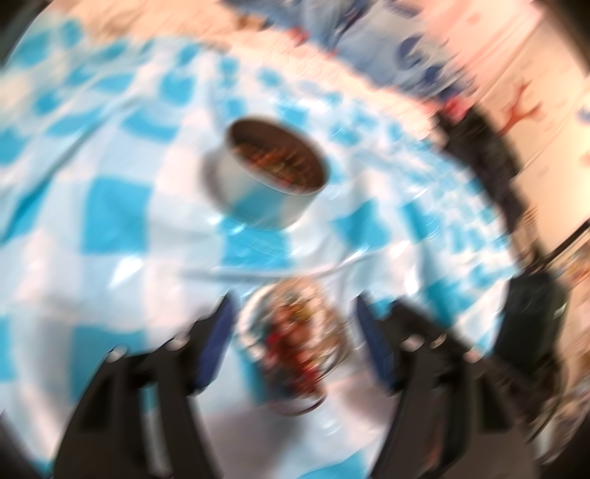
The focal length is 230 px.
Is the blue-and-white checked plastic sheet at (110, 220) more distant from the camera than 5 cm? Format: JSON {"estimate": true}
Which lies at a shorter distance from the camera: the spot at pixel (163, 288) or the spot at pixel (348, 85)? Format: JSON {"estimate": "spot at pixel (163, 288)"}
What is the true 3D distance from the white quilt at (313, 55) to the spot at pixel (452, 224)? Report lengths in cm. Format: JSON {"estimate_cm": 76.6}
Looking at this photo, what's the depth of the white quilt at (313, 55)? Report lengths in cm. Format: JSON {"estimate_cm": 64.9}
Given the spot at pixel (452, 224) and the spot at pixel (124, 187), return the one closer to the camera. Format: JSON {"estimate": "spot at pixel (124, 187)"}
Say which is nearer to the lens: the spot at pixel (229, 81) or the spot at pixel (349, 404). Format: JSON {"estimate": "spot at pixel (349, 404)"}
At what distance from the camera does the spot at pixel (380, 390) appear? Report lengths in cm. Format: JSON {"estimate_cm": 13.8}
